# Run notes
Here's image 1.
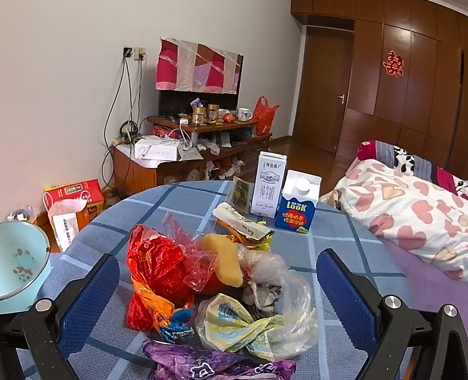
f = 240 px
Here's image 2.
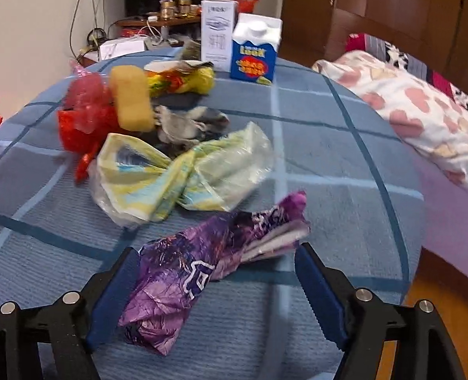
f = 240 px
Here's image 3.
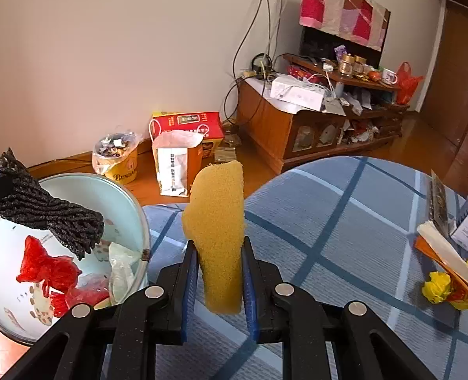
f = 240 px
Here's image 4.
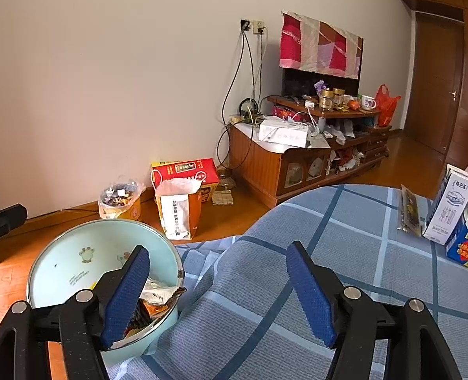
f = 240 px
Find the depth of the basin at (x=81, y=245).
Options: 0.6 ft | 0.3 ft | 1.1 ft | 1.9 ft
1.1 ft
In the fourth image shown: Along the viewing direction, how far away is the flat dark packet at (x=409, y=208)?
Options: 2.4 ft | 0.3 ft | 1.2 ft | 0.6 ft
1.2 ft
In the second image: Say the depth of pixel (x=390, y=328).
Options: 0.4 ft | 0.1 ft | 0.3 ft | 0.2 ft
0.2 ft
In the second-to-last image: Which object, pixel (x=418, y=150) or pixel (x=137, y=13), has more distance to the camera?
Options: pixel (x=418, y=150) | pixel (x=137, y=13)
pixel (x=418, y=150)
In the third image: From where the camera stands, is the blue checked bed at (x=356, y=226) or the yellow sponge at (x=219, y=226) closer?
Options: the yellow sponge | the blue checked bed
the yellow sponge
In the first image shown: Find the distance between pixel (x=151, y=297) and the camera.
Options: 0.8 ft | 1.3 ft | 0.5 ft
0.8 ft
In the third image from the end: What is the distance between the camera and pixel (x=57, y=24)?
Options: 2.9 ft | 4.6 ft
2.9 ft
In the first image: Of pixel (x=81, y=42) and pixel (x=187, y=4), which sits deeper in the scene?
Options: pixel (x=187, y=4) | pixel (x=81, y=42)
pixel (x=187, y=4)
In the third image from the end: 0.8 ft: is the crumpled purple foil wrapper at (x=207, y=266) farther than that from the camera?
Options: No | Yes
No
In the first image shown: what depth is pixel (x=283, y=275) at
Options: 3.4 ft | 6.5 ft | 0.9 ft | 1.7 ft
0.9 ft
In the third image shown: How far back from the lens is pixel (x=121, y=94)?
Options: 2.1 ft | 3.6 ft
3.6 ft
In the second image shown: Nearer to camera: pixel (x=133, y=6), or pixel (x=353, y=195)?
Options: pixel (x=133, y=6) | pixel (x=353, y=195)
pixel (x=353, y=195)
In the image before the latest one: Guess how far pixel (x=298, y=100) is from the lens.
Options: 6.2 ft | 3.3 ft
3.3 ft
